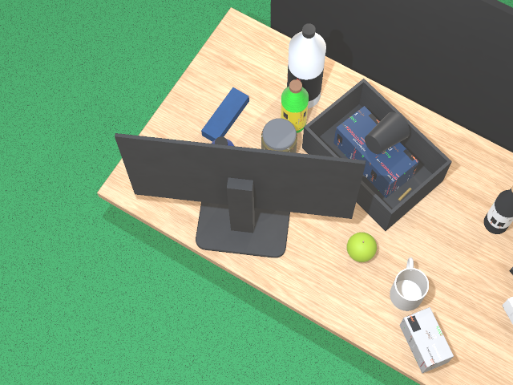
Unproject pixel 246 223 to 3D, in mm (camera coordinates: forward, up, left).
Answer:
(2187, -73, 24)

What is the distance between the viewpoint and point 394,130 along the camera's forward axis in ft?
7.219

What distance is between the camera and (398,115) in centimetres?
221.6

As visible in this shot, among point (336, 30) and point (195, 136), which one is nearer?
point (195, 136)

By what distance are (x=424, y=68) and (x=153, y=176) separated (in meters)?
0.993

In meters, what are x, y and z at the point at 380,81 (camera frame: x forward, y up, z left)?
(2.870, 0.344, -0.384)

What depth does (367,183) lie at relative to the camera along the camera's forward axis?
229.8cm

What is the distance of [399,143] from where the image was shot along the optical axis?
2.238 metres

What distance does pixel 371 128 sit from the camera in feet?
7.392

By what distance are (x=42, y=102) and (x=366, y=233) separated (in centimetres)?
156.6

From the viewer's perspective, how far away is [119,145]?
1.923 metres

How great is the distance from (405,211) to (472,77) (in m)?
0.545

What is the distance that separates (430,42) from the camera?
2.548 meters

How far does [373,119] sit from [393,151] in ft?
0.309

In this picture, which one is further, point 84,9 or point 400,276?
point 84,9

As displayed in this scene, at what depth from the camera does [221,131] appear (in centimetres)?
232.4

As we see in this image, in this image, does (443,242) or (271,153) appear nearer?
(271,153)
